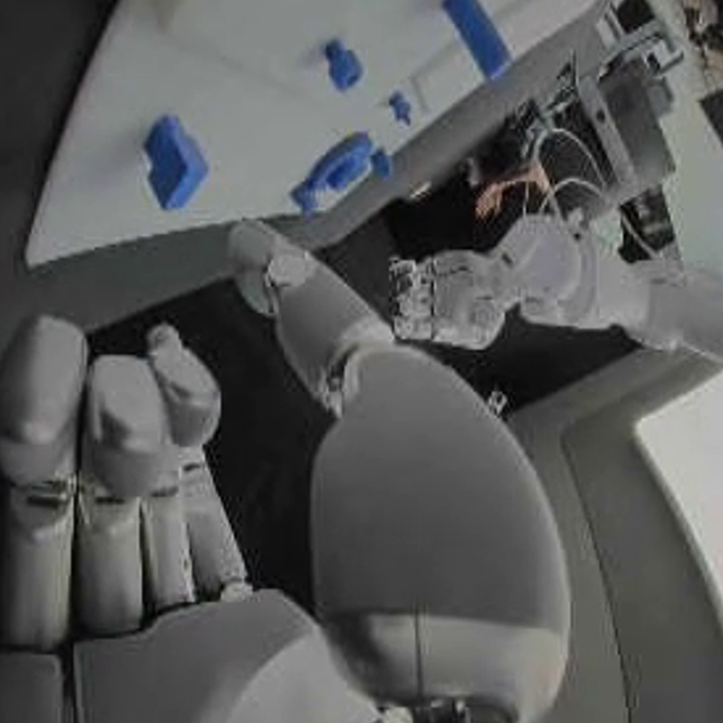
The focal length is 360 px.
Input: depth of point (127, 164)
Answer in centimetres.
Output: Close to 11.7 centimetres.
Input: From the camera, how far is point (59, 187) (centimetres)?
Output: It's roughly 9.3 centimetres from the lens.
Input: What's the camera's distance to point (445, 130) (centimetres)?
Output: Its depth is about 51.4 centimetres.
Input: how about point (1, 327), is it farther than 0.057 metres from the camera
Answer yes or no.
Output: yes
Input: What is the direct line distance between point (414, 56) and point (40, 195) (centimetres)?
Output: Around 22.4 centimetres.
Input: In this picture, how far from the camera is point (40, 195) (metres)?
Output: Around 0.094 metres.
